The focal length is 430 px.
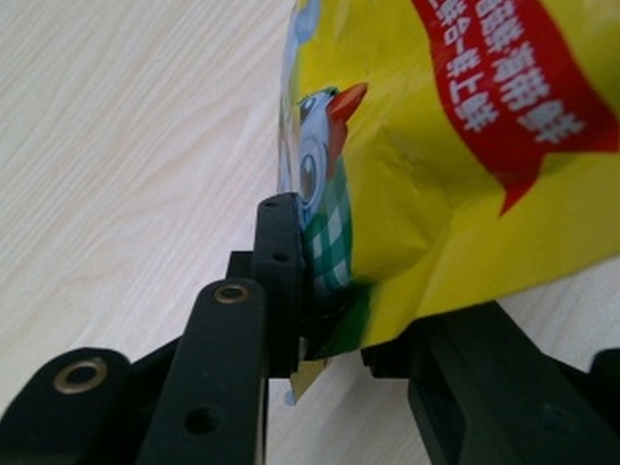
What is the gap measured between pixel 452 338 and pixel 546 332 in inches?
4.02

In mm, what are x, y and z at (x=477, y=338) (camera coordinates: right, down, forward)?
(26, 16, 67)

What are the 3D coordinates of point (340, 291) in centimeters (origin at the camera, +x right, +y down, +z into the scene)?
(0.6, 1.1, 8.0)

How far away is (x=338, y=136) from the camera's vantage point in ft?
0.247

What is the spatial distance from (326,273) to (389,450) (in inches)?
3.85

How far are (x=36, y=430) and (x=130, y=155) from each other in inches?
7.67

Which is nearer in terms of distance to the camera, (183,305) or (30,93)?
(183,305)

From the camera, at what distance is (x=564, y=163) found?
4.8 centimetres

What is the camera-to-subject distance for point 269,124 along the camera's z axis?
0.206 meters

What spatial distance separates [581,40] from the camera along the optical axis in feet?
0.136

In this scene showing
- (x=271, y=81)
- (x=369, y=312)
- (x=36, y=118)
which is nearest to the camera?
(x=369, y=312)

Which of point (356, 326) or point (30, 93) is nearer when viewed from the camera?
point (356, 326)

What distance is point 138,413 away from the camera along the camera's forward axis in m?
0.063

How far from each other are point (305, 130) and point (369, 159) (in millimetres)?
28

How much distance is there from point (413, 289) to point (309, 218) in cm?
2.9

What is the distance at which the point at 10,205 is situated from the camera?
233 mm

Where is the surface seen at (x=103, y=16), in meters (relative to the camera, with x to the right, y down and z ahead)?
(-0.135, -0.140, 0.269)

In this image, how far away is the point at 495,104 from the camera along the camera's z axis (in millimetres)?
49

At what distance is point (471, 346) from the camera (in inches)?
2.56

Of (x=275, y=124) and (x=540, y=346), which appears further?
(x=275, y=124)

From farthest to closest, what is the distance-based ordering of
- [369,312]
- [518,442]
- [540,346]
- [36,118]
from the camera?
[36,118], [540,346], [369,312], [518,442]

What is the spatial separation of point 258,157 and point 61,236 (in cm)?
11.2

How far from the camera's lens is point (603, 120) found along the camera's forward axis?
0.144 feet
